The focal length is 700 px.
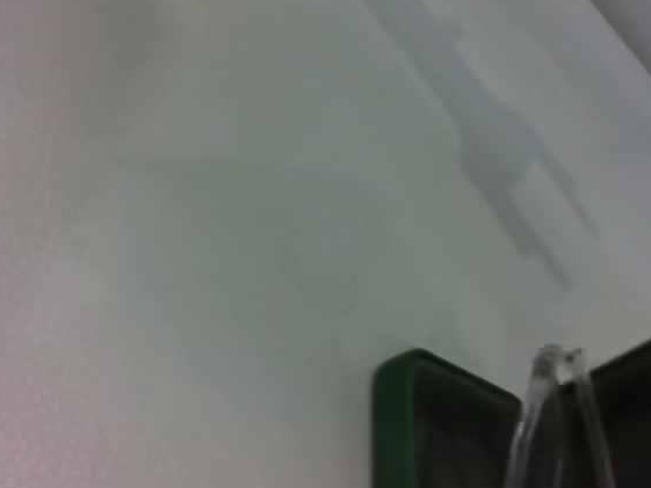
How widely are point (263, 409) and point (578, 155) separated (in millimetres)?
340

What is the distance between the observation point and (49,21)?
8.13 inches

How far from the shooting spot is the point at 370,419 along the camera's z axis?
227mm

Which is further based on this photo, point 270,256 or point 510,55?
point 510,55

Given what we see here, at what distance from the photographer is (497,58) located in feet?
1.449

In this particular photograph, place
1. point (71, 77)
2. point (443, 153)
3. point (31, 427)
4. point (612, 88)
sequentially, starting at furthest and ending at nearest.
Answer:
point (612, 88)
point (443, 153)
point (71, 77)
point (31, 427)

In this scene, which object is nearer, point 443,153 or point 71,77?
point 71,77

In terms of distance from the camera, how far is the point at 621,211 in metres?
0.474

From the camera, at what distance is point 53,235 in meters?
0.178

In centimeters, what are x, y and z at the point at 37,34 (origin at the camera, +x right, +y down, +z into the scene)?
(-8.1, -5.9, 20.1)

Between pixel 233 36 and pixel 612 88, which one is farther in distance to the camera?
pixel 612 88

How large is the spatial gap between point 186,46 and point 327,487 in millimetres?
152

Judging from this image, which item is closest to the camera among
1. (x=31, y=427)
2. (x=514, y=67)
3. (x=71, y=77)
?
(x=31, y=427)

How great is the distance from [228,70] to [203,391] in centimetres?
12.1

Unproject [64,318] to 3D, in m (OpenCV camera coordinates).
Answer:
(-0.063, 0.018, 0.171)

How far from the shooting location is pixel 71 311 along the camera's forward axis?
0.567 ft

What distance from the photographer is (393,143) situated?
31.2cm

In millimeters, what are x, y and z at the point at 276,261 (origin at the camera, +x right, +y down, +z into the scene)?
(-16, 6, 228)

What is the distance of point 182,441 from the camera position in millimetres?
178

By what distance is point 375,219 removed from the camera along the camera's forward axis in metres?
0.277

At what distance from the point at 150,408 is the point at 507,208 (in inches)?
9.39

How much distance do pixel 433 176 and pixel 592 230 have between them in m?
0.154

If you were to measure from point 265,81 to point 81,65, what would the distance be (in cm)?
7.6
